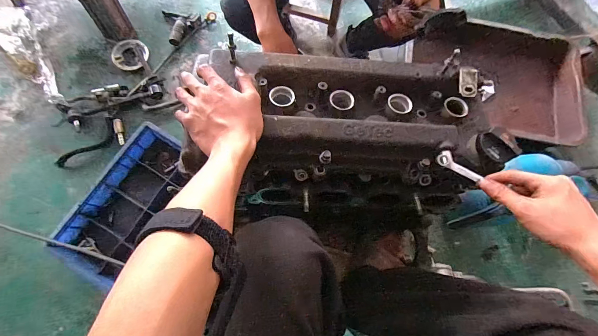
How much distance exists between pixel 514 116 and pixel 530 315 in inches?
38.94

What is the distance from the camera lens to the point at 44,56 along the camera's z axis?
3.376 feet

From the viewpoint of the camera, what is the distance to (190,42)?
1083 mm

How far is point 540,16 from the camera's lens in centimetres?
118.8

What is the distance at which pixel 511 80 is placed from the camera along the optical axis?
1.116 m

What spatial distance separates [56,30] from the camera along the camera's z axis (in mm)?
1068

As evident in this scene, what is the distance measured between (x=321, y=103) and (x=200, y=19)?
89.2 centimetres

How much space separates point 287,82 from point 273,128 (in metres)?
0.084

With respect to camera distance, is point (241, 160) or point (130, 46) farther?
point (130, 46)

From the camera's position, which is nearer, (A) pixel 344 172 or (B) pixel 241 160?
(B) pixel 241 160

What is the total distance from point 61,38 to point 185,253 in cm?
128.5

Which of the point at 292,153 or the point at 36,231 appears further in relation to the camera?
the point at 36,231

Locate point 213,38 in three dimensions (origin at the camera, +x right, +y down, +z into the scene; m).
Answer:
(-0.321, -0.486, 1.118)

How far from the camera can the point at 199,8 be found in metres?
1.120

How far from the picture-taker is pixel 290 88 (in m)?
0.442

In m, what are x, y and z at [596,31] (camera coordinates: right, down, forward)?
(1.114, -0.511, 1.130)

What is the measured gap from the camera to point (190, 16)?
1089 mm

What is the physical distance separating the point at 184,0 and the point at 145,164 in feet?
2.154

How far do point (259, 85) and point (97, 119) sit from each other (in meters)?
0.803

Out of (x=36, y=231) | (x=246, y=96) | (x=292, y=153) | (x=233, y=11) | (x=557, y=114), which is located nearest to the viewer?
(x=246, y=96)

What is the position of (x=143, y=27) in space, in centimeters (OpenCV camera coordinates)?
(-57.1, -51.3, 108.6)

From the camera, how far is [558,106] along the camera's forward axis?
1.110 metres

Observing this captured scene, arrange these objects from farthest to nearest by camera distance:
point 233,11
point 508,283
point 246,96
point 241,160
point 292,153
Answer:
point 508,283, point 233,11, point 292,153, point 246,96, point 241,160
